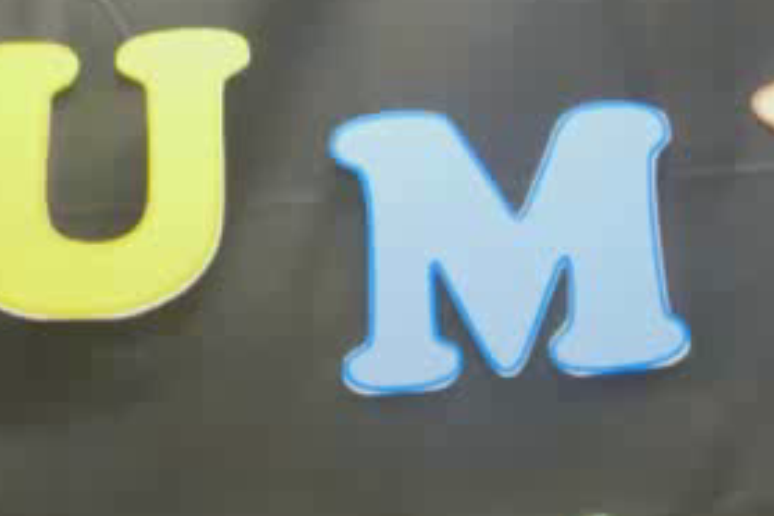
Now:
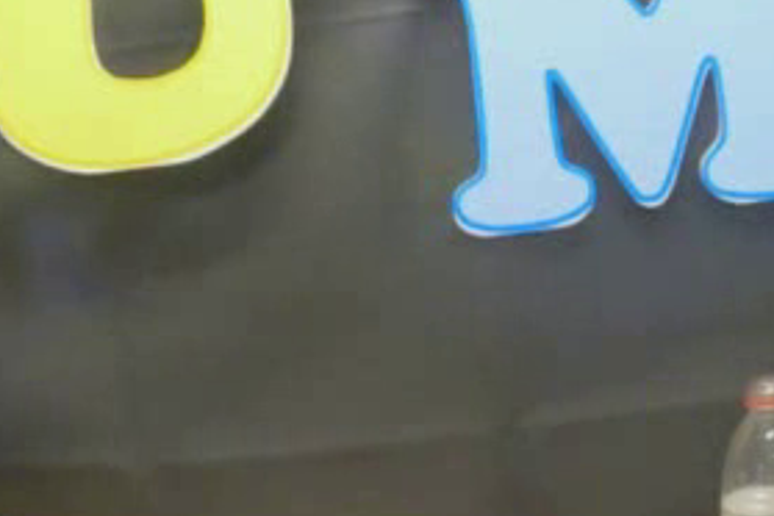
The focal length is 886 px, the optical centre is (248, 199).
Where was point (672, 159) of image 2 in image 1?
[527, 339]
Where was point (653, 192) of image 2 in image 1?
[509, 365]
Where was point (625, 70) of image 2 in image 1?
[495, 265]
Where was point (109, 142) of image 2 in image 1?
[55, 294]
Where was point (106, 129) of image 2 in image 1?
[53, 282]
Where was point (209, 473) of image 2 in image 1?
out of view
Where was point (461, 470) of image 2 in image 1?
out of view
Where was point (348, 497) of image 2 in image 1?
out of view
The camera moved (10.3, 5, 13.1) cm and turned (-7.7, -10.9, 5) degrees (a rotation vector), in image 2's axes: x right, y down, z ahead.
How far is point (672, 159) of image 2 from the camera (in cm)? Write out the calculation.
Same point in image 1: (527, 339)
Lens distortion: too large to triangulate
Depth ≈ 70.0 cm
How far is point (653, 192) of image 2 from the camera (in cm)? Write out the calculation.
Same point in image 1: (509, 365)
Lens distortion: too large to triangulate
Depth ≈ 70.4 cm
